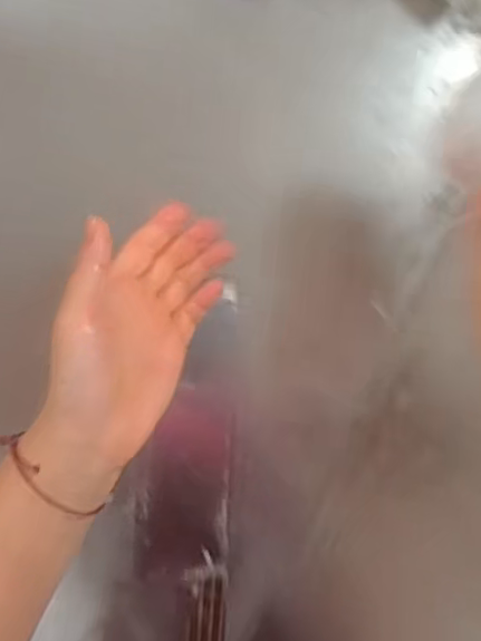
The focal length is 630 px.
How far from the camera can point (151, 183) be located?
0.473 m

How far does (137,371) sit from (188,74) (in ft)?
0.769

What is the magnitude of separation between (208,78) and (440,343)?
26.7 cm

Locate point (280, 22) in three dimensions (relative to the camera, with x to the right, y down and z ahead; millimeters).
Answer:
(30, -220, 434)

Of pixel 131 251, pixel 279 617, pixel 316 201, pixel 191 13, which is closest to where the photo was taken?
pixel 131 251

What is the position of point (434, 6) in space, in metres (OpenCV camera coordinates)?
(0.146, -0.236, 0.445)

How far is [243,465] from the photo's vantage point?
498mm

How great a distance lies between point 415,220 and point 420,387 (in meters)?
0.128

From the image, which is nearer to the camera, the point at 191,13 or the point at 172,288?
the point at 172,288

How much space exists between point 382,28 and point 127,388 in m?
0.321

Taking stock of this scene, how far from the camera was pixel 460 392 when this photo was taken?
0.509 m

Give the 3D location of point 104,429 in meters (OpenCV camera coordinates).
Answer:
(-0.067, 0.050, 0.322)

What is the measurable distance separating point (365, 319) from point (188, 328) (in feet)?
0.550

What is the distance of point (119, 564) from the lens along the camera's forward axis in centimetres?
50.6

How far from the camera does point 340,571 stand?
537 mm

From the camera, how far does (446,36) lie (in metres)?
0.457

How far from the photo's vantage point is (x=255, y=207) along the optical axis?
0.477 m

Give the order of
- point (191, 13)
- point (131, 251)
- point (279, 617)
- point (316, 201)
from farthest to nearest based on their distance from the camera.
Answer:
point (279, 617) → point (316, 201) → point (191, 13) → point (131, 251)

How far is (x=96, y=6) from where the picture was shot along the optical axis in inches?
16.84

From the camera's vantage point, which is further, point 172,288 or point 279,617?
point 279,617

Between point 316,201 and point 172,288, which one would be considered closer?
point 172,288

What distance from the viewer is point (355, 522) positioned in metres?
0.533

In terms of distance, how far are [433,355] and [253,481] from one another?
0.165 m
